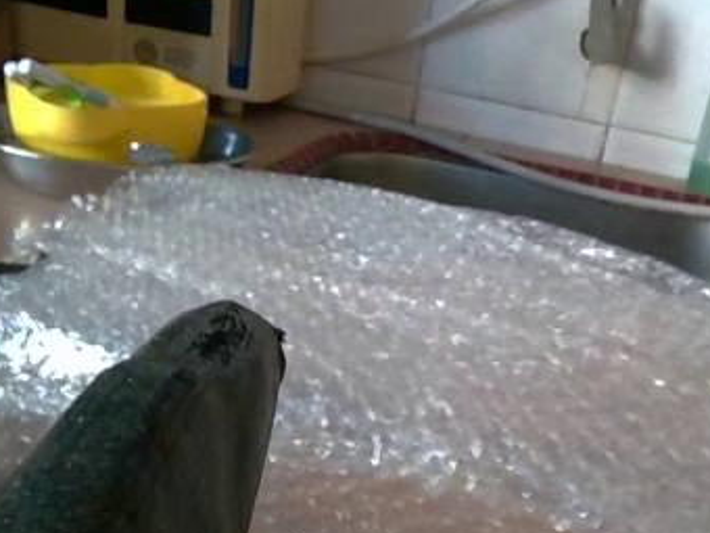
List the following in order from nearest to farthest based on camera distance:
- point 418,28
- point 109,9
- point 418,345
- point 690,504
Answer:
point 690,504 → point 418,345 → point 109,9 → point 418,28

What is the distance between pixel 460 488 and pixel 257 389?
20.6cm

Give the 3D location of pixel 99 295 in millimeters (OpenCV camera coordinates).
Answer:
(-101, 12, 350)

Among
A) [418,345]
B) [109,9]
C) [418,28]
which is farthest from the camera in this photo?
[418,28]

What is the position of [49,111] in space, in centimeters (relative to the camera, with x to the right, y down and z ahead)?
(-15.7, -8.0, 46.0)

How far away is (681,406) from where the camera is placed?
302 mm

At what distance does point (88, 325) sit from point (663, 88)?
2.053 ft

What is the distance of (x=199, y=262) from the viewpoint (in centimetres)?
37.0

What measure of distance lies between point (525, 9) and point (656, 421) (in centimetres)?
58.2

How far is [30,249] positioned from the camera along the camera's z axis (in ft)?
1.28

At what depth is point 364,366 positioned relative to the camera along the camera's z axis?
315 millimetres

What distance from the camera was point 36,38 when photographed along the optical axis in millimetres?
740

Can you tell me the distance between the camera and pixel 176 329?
0.09 meters

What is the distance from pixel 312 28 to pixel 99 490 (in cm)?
82.3

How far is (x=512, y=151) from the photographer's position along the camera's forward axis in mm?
798

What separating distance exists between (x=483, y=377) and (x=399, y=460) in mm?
46

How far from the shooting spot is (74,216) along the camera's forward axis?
0.40 meters

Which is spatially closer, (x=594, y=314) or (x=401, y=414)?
(x=401, y=414)

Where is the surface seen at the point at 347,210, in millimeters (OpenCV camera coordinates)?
(-3, -29, 429)

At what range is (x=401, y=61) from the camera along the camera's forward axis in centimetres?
83.6

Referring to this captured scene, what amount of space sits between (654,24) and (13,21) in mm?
558

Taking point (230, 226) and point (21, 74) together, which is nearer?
point (230, 226)

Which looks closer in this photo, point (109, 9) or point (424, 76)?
point (109, 9)
